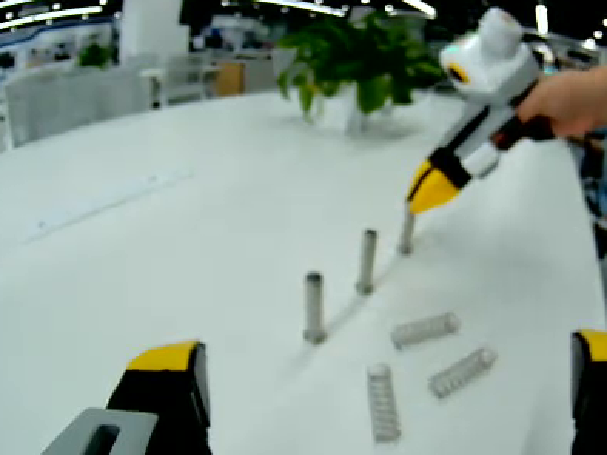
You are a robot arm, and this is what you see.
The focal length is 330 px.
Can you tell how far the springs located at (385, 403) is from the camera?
7.1 inches
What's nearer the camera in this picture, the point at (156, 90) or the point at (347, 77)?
the point at (347, 77)
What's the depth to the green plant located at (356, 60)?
24.5 inches
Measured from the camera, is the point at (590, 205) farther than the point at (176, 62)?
nope
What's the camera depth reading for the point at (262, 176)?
19.6 inches
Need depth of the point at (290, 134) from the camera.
28.0 inches
